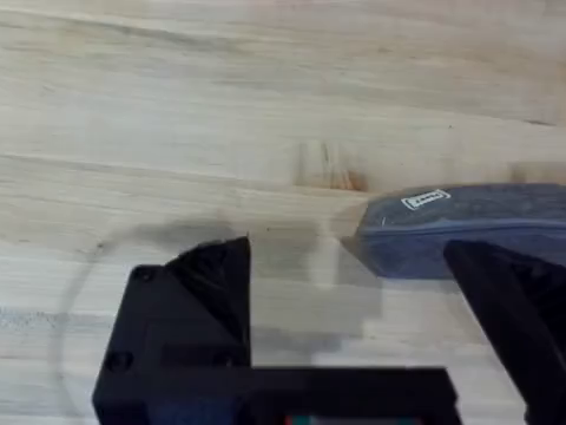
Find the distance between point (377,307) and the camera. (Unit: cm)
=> About 42.2 centimetres.
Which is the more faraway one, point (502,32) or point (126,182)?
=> Point (502,32) lies farther out.
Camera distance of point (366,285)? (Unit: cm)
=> I'd say 42.2 centimetres.
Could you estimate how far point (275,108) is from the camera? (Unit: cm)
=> Roughly 42.4 centimetres.
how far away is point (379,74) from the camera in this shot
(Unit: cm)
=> Looks like 44.3 centimetres.
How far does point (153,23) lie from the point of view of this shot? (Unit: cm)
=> Looks like 41.3 centimetres.
